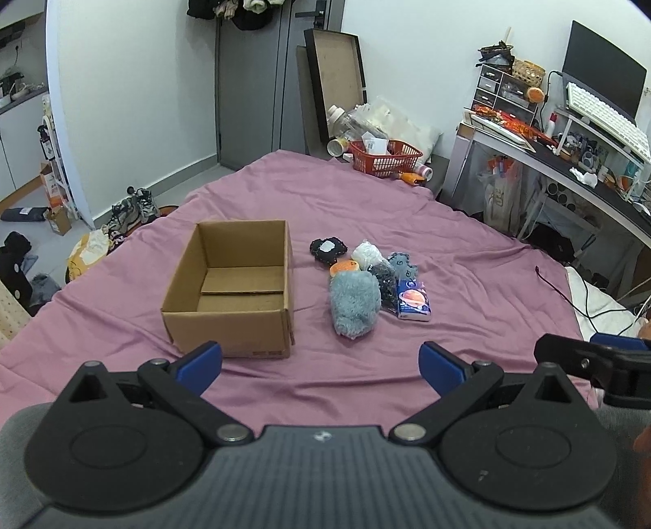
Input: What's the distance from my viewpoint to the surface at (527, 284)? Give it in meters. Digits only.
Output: 0.538
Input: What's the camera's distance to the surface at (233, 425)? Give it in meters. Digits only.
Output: 0.061
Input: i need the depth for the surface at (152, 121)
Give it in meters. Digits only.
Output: 1.221
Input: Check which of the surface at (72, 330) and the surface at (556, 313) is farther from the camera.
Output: surface at (556, 313)
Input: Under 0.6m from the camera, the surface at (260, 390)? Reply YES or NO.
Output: YES
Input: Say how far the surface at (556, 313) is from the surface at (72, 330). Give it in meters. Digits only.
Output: 0.898
